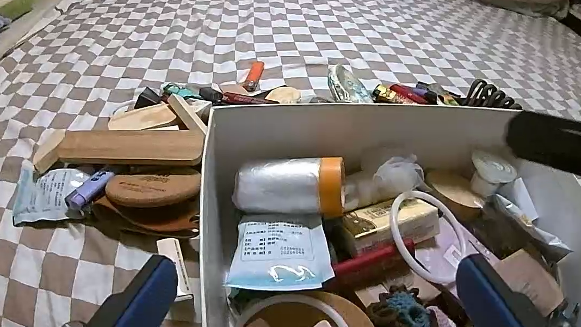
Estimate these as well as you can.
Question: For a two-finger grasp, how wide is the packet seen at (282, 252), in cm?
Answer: 6.3 centimetres

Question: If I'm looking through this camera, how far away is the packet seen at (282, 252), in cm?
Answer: 21.4 centimetres

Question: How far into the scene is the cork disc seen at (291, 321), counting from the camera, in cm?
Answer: 20.3 centimetres

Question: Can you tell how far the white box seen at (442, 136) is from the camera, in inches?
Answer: 11.5 inches

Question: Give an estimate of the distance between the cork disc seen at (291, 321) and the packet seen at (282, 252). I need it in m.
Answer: 0.047 metres

